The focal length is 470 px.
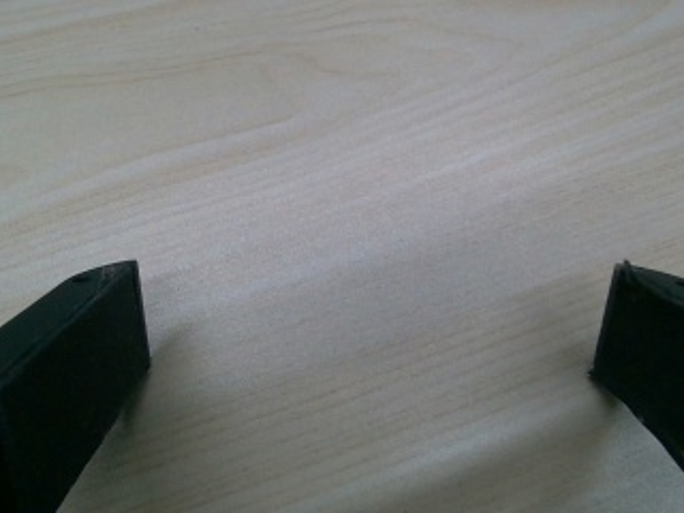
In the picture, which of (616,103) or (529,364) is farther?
(616,103)

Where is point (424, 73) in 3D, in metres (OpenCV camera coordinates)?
(0.024, -0.054, 0.137)

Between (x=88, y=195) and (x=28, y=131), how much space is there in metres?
0.031

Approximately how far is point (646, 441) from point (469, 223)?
0.058 metres

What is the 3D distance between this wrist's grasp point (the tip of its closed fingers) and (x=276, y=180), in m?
0.036

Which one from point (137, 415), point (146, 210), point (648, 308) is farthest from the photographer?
point (146, 210)

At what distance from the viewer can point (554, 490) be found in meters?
0.089

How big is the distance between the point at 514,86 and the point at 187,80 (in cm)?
9.6

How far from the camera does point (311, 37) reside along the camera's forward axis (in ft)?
0.472

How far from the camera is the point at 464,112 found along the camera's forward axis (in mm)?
131

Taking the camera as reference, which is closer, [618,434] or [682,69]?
[618,434]

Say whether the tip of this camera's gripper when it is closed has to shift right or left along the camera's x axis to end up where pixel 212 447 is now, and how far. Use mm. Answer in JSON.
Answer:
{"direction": "left", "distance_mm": 32}

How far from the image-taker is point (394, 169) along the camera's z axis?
0.399ft

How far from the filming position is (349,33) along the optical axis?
14.5cm

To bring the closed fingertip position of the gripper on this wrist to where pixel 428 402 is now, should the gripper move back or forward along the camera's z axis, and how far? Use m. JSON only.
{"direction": "back", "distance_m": 0.018}

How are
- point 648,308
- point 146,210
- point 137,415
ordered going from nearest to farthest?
point 648,308 < point 137,415 < point 146,210

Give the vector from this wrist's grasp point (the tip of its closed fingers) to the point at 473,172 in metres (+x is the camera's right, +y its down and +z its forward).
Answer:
(0.028, -0.030, 0.008)

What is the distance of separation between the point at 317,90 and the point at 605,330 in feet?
0.314

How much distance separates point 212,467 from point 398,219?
0.225ft

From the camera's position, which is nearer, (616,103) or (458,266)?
(458,266)

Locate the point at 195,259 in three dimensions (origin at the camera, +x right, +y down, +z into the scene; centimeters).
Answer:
(-3.5, 0.1, 10.9)

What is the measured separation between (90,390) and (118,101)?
9.4 centimetres

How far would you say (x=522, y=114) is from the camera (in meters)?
0.131

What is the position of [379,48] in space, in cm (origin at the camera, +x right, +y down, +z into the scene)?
(1.1, -6.4, 14.2)

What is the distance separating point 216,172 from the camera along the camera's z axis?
0.396 feet

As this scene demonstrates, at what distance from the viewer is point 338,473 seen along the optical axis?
8.9 cm

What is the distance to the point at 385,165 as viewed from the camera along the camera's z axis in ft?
0.401
